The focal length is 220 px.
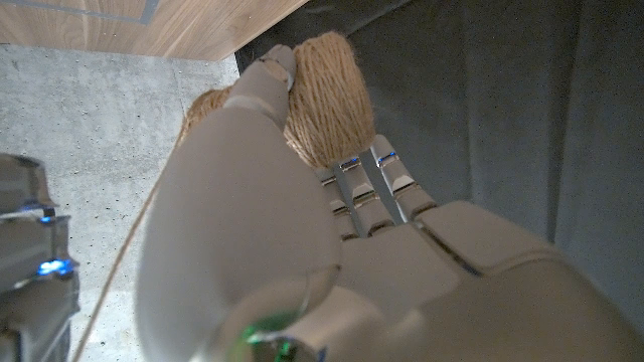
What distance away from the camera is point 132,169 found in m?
0.667

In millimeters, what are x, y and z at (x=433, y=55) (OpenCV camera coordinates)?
(170, -177, 328)

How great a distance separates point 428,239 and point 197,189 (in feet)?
0.207

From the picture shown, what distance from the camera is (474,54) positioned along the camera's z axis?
292mm

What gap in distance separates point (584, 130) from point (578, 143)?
13 millimetres

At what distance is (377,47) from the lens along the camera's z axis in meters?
0.390

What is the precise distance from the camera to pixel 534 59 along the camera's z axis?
253 millimetres

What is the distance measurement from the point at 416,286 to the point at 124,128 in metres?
0.848

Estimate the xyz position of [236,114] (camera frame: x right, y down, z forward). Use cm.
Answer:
(-2.3, -1.9, 6.3)

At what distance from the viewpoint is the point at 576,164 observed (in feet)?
0.815

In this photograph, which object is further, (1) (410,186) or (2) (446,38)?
(2) (446,38)

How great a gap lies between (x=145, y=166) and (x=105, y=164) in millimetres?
90

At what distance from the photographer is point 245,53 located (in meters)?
0.722

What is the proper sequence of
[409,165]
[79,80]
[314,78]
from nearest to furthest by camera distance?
[314,78] → [409,165] → [79,80]

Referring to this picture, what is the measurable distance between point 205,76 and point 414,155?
29.66 inches

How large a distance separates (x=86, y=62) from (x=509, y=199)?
3.127 ft

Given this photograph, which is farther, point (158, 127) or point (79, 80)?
point (158, 127)

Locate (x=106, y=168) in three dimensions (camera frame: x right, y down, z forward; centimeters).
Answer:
(-59.0, -4.7, 62.6)

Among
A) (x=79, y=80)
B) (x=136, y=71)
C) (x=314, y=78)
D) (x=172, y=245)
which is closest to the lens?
(x=172, y=245)

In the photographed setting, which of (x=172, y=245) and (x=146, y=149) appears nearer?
(x=172, y=245)

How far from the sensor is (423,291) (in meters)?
0.053

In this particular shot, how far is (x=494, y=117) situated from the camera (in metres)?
0.291

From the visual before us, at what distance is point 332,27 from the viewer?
45.0 cm
